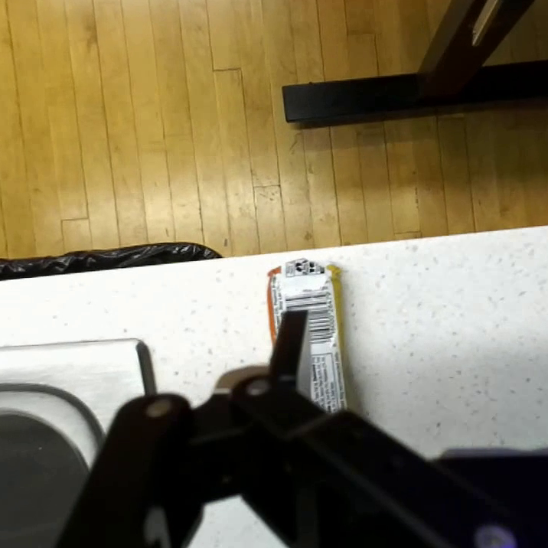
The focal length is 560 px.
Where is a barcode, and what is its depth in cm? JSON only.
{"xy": [321, 321], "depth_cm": 31.5}
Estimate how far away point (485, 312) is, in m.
0.34
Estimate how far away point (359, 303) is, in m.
0.34
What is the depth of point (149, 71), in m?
1.18
